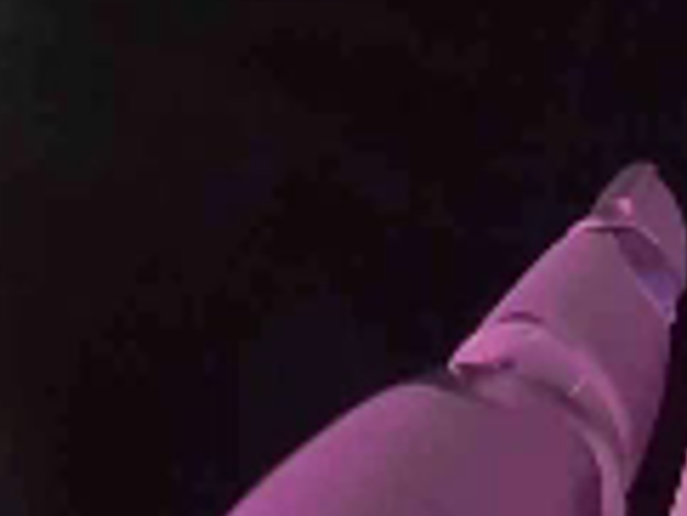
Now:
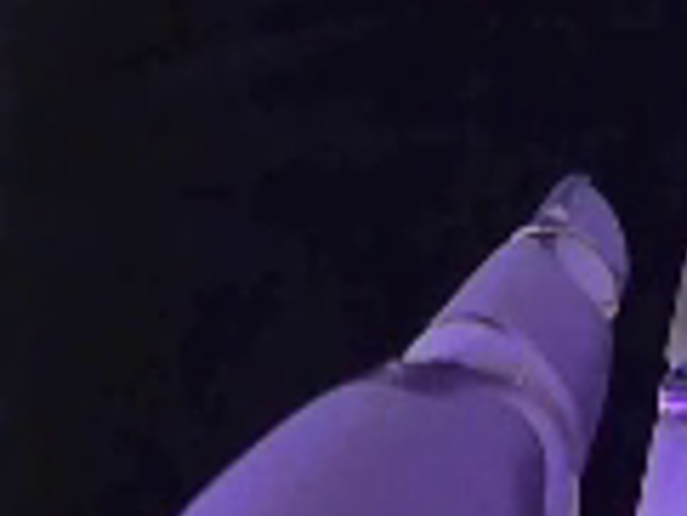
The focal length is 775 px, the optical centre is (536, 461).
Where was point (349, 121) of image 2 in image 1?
[451, 38]
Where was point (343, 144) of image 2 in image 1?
[441, 60]
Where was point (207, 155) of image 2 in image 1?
[305, 33]
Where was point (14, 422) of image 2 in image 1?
[80, 250]
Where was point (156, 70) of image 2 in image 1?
out of view
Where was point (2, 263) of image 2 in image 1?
[93, 87]
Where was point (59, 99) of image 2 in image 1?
out of view
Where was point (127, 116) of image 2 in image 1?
out of view
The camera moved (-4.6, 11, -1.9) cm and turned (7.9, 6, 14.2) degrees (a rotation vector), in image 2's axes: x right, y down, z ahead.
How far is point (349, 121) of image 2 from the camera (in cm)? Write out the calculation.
In image 1: (451, 38)
Lens distortion: too large to triangulate
Estimated depth ≈ 97.5 cm
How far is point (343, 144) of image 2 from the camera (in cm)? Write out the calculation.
In image 1: (441, 60)
Lens distortion: too large to triangulate
Estimated depth ≈ 97.1 cm
